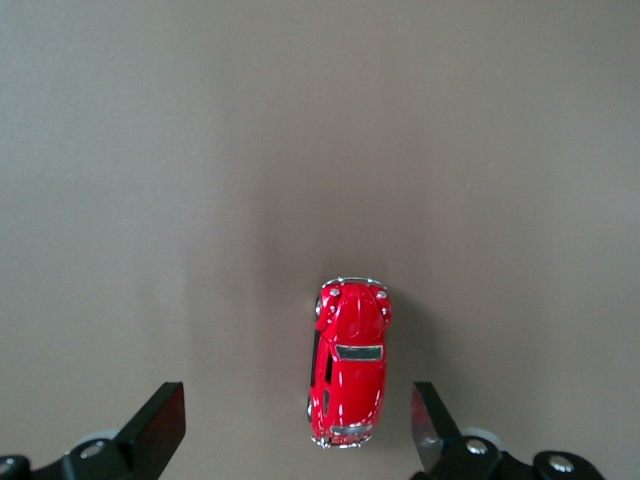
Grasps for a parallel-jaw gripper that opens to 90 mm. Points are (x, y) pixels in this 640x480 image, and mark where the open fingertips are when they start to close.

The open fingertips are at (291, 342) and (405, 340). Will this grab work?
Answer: Yes

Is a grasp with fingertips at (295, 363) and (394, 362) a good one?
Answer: Yes

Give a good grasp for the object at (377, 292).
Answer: [[300, 363], [390, 363]]

